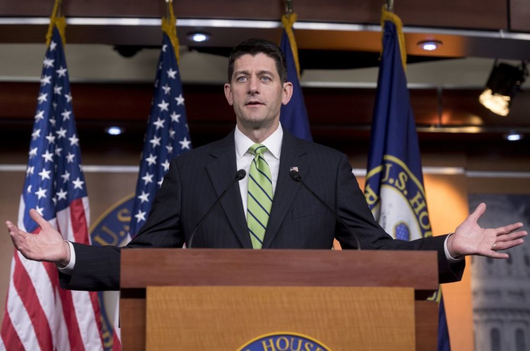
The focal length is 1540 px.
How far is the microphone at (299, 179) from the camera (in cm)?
441.8
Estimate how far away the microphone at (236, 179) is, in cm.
443.4
